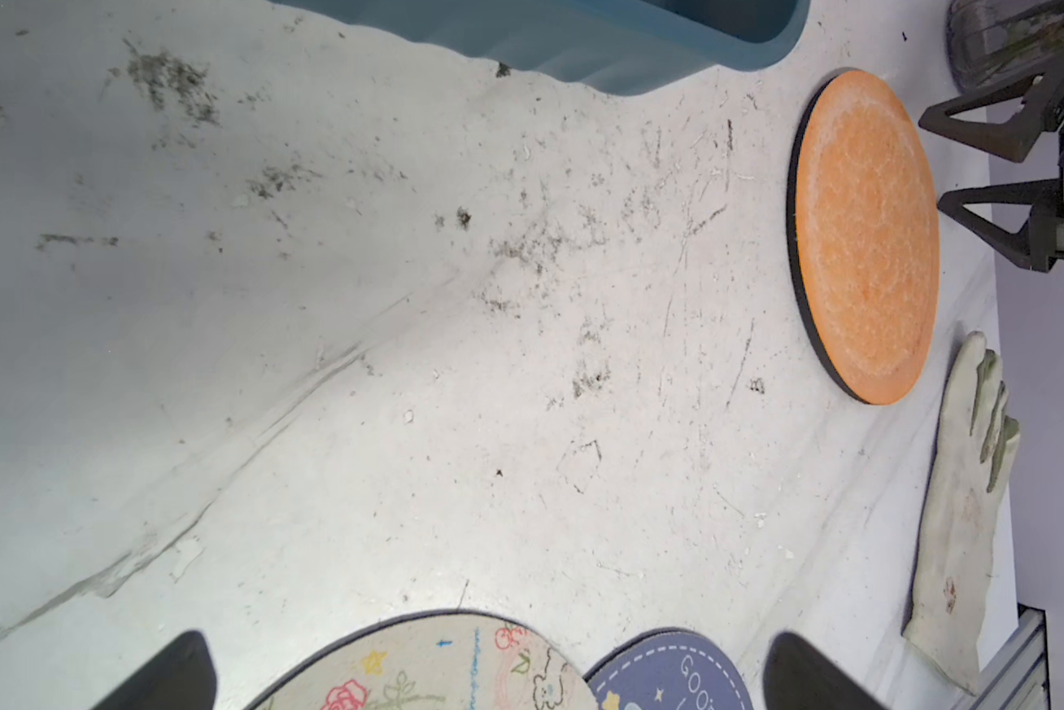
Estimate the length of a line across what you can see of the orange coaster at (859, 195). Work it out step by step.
Real span ≈ 21.1 cm
Edges: (856, 71), (869, 402)
Apparent span = sqrt((869 - 856)^2 + (402 - 71)^2) = 331 px
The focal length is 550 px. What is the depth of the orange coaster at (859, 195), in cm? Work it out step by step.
Distance = focal length * real span / apparent span = 550 * 21.1 / 331 = 35.1 cm
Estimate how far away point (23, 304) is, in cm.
13.8
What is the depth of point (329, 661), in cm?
17.5
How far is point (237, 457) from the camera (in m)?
0.163
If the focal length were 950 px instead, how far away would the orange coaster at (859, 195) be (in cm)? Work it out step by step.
Distance = focal length * real span / apparent span = 950 * 21.1 / 331 = 60.6 cm
